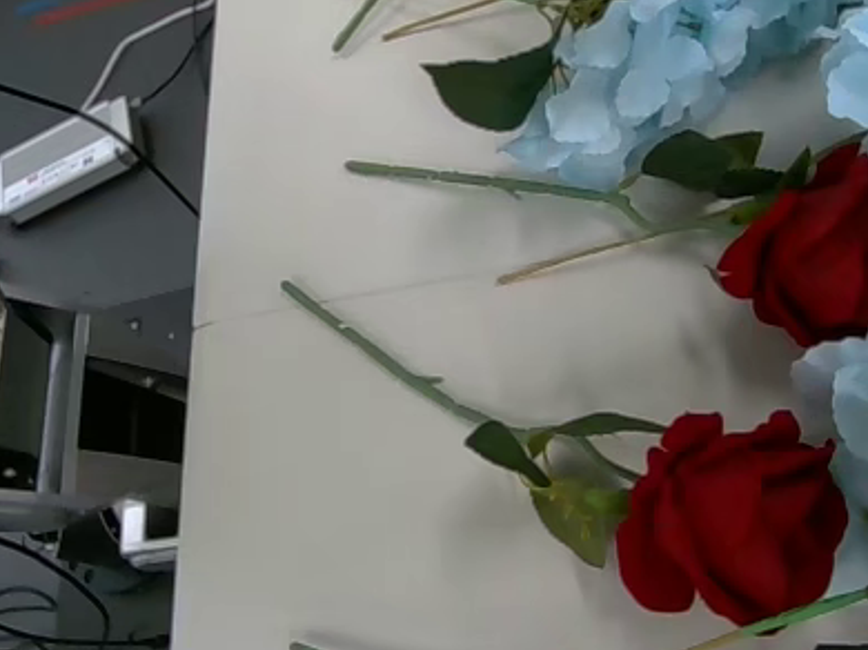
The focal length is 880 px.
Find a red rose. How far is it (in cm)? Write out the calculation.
Position in the image: (748, 528)
Edges: (623, 521), (846, 516)
Apparent size = sqrt((846 - 623)^2 + (521 - 516)^2) = 223 px
Real size: about 8.7 cm
Distance = focal length * real size / apparent size = 880 * 8.7 / 223 = 34.3 cm
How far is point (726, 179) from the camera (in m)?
0.411
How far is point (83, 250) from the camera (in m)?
1.574
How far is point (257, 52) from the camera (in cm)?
60.6
